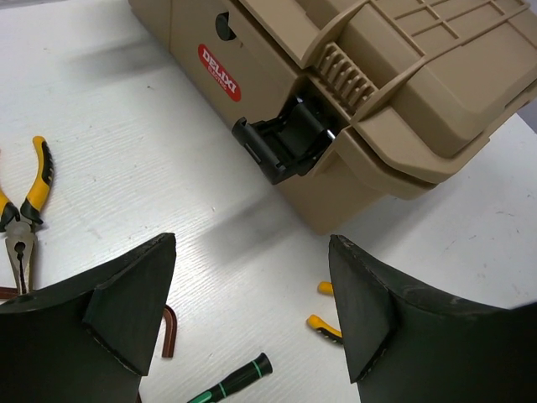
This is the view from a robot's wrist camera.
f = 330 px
### Relative to the gripper, how far over to the left or right is the toolbox latch?
A. 0.9 in left
B. 0.9 in right
B. 0.9 in right

### How far does the hand need to go straight ahead to be even with the toolbox latch?
A. 2.4 in
B. 4.6 in
C. 9.0 in
B. 4.6 in

